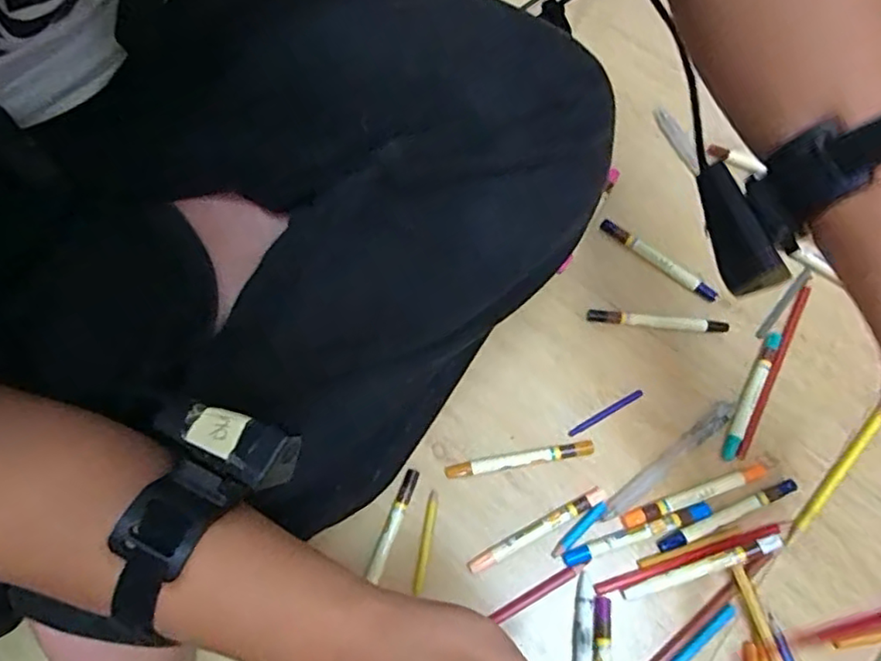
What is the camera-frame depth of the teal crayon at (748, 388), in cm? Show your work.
Edges: (776, 329), (724, 461)
Actual size across the view ≈ 10.6 cm
Apparent size = sqrt((776 - 724)^2 + (461 - 329)^2) = 142 px
Focal length ≈ 610 px
Distance from the camera = focal length * actual size / apparent size = 610 * 10.6 / 142 = 45.5 cm
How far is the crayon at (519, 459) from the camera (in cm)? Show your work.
Edges: (444, 473), (593, 446)
Actual size across the view ≈ 11.2 cm
Apparent size = sqrt((593 - 444)^2 + (473 - 446)^2) = 151 px
Distance from the camera = focal length * actual size / apparent size = 610 * 11.2 / 151 = 45.2 cm
